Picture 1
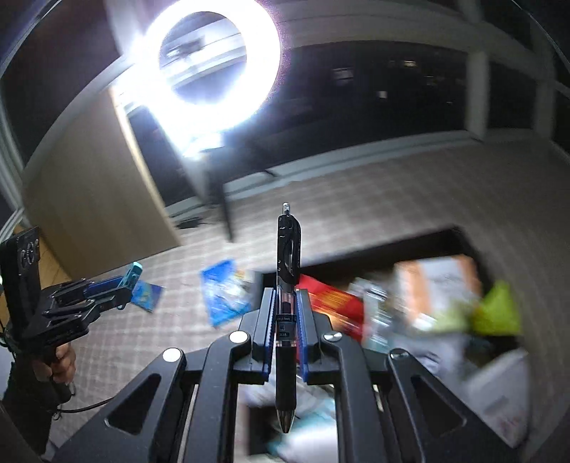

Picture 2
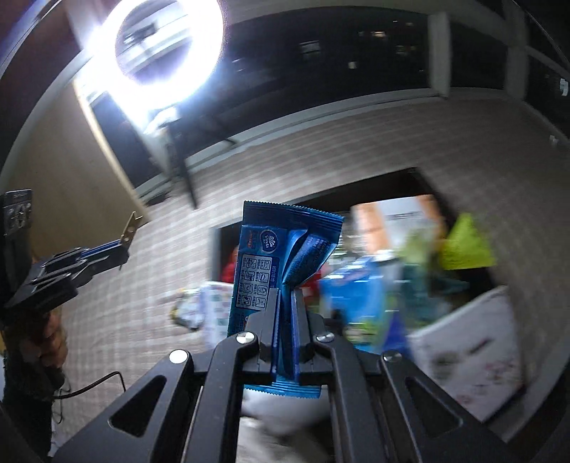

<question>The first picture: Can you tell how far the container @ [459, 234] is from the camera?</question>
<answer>242 mm.</answer>
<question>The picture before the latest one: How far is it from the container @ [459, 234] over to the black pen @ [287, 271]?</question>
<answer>276 mm.</answer>
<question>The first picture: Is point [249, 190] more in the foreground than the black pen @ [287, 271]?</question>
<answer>No.</answer>
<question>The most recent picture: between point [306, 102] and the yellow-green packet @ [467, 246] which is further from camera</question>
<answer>Point [306, 102].</answer>
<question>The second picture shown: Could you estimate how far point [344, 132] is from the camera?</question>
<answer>466 mm.</answer>
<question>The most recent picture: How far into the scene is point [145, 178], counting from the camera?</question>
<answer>534 mm.</answer>
